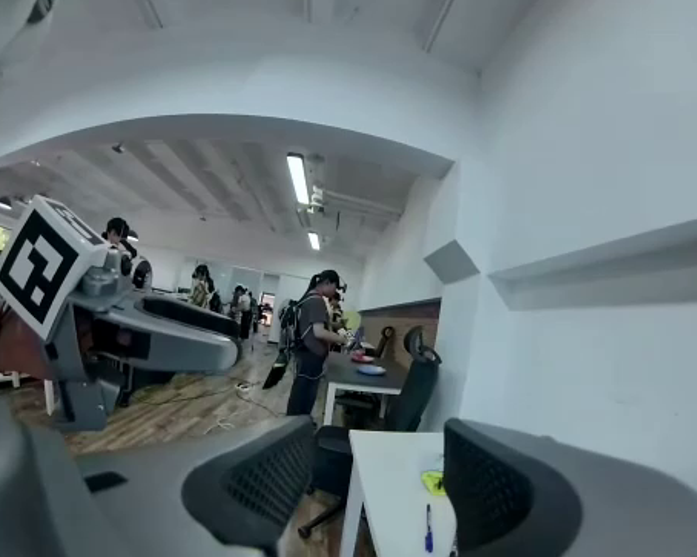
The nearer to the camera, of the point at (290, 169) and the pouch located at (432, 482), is the pouch located at (432, 482).
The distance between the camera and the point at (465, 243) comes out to 1.02 metres.
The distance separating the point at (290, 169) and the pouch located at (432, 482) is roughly 3.49 metres.
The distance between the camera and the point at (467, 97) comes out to 1.34 metres.
